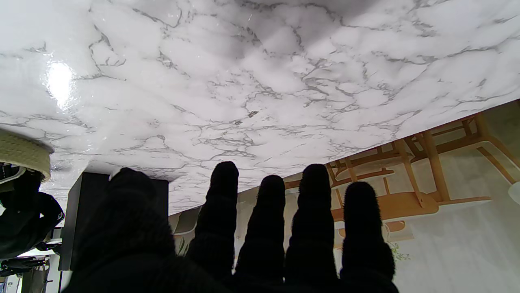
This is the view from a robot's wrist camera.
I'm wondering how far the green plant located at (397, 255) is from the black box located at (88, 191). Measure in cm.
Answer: 62 cm.
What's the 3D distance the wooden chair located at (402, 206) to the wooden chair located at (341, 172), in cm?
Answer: 16 cm.
